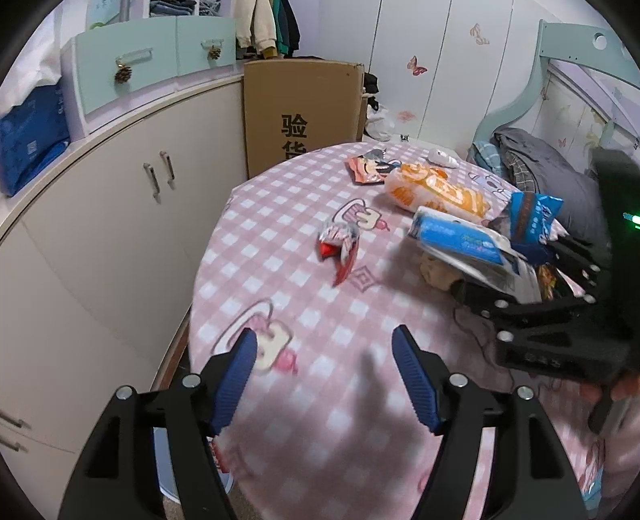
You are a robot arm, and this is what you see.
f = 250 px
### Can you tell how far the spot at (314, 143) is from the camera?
around 91.2 cm

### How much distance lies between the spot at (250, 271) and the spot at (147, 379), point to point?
around 75.5 cm

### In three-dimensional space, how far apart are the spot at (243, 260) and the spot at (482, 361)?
around 19.6 cm

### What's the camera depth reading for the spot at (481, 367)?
around 13.4 cm

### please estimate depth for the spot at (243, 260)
around 18.8 cm

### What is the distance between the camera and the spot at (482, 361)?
around 13.8 cm

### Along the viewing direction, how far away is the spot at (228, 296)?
around 16.4 cm

